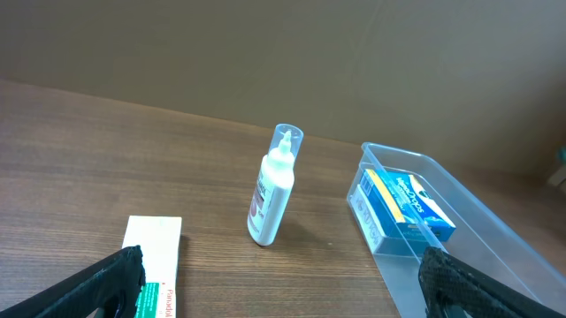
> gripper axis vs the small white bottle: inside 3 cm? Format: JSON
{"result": false}
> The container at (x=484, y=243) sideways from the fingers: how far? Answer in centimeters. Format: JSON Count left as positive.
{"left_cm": -24.5}
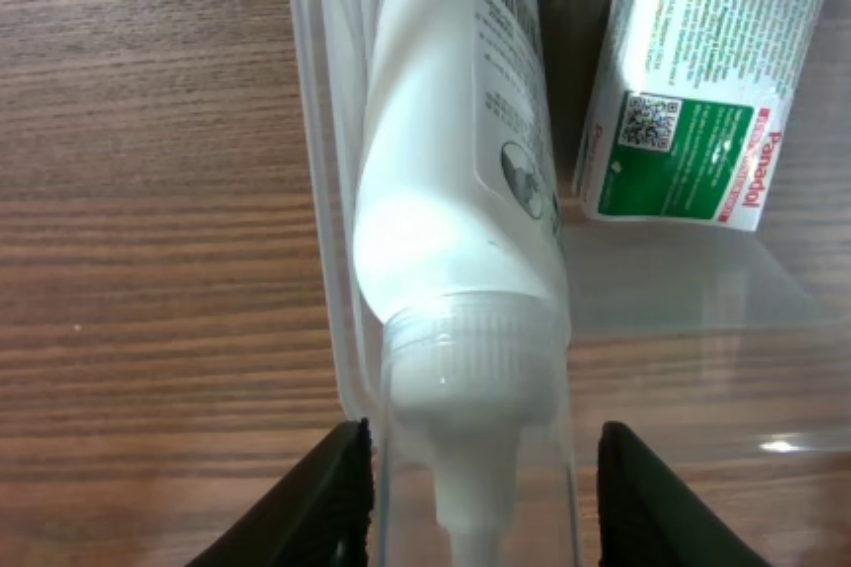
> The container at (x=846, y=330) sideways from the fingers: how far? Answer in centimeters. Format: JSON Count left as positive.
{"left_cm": -13.1}
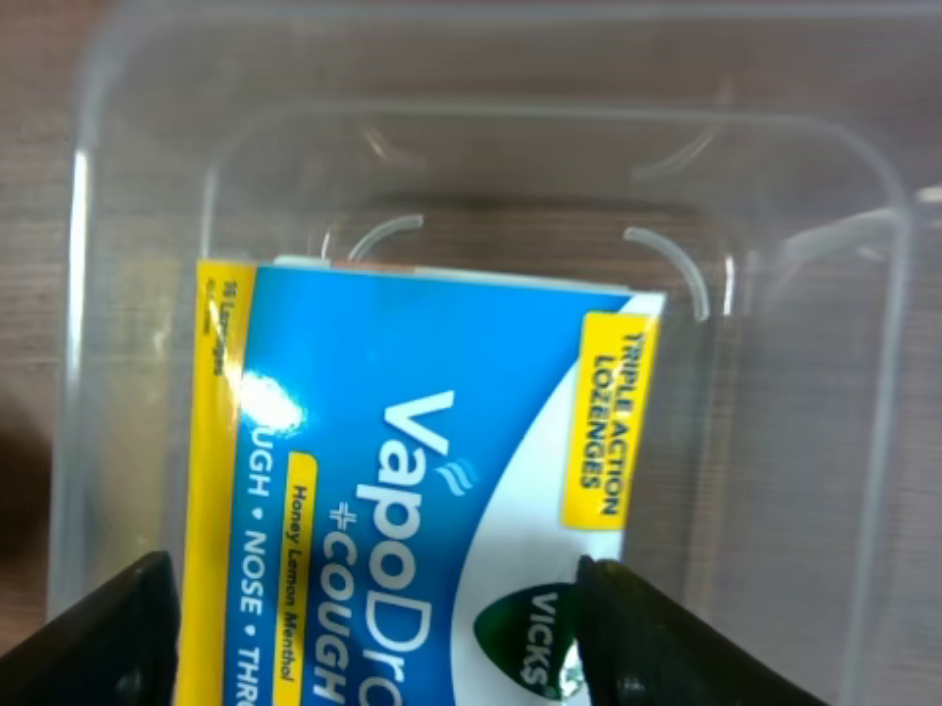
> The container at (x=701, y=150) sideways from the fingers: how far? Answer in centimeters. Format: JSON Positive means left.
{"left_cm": -8.2}
